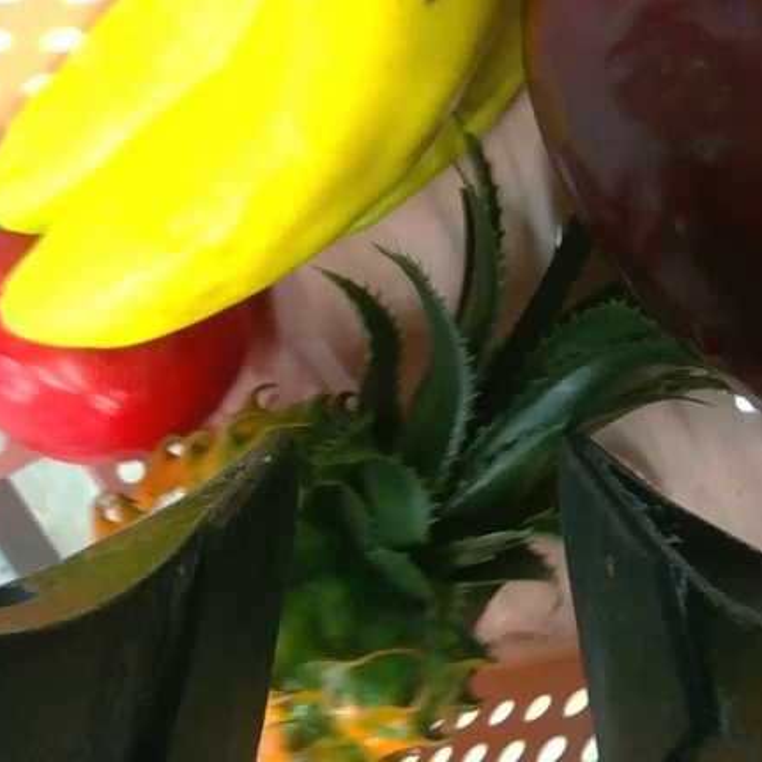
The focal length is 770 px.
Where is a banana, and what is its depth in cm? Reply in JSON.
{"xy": [248, 108], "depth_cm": 12.6}
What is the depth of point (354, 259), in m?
0.211
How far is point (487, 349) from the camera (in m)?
0.162
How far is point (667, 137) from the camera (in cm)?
9.1
